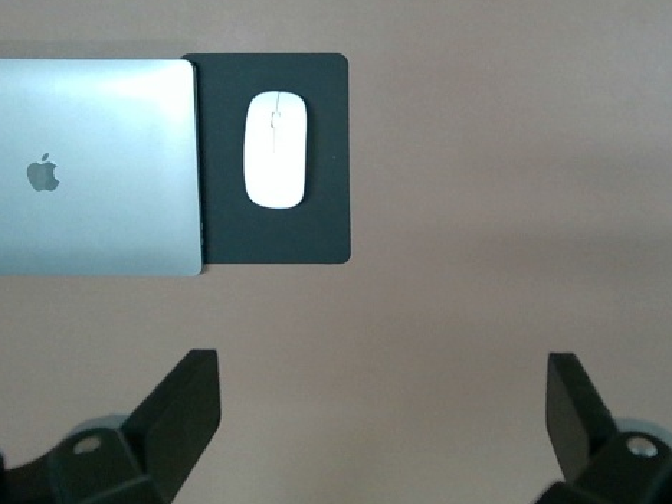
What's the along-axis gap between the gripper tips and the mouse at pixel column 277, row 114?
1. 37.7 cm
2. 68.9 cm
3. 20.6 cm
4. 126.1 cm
1

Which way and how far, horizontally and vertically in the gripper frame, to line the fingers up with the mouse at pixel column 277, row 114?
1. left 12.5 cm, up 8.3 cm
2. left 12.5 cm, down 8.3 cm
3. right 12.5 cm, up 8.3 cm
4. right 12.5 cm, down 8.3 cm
1

